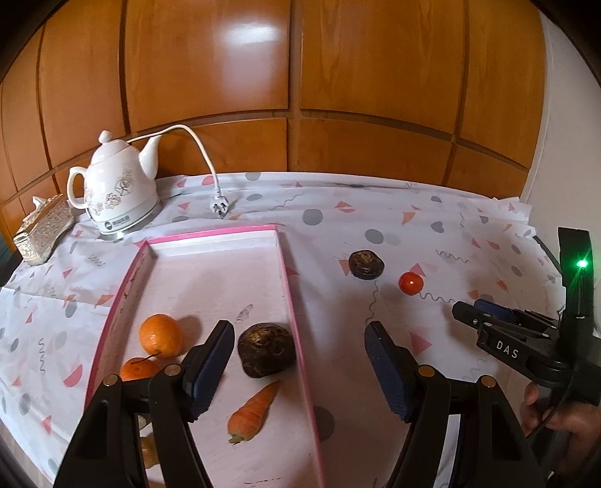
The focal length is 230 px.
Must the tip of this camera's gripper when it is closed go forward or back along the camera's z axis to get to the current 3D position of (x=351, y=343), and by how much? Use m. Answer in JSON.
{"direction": "forward", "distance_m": 0.071}

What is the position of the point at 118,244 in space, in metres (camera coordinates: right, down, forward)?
(-0.304, -0.029, 0.303)

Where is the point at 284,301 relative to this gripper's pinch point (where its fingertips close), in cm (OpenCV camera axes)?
(-1.4, 0.6, 10.1)

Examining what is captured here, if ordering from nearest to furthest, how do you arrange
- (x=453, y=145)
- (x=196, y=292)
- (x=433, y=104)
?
(x=196, y=292)
(x=433, y=104)
(x=453, y=145)

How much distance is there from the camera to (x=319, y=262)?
28.7 centimetres

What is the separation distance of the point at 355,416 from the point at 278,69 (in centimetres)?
51.4

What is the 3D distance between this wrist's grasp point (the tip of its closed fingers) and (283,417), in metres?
0.08

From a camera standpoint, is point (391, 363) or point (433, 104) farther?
point (433, 104)

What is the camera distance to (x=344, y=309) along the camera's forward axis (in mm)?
233

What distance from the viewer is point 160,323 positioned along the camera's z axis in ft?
0.53

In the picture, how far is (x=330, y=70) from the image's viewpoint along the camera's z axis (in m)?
0.32

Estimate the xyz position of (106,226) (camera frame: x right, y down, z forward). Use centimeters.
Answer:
(-34.9, -6.3, 30.8)

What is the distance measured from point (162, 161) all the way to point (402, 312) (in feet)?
1.76

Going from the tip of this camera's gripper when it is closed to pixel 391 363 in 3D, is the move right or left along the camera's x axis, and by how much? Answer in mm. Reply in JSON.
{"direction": "right", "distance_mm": 36}

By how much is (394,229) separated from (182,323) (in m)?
0.33

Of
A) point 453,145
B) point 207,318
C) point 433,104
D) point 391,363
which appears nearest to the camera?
point 391,363

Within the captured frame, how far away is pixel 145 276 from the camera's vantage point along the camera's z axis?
9.92 inches

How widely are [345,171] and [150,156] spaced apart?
393 mm

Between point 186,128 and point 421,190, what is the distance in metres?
0.51

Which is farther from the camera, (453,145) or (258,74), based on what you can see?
(453,145)

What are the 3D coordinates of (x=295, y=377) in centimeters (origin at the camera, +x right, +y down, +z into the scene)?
(-0.3, 9.4, 17.1)

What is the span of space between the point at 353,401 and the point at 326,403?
0.86 inches

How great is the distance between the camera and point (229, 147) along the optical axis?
421 millimetres

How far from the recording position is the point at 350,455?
12.2cm

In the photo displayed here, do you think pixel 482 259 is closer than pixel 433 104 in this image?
Yes

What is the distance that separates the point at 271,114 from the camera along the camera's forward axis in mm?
388

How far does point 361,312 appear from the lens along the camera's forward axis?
0.760ft
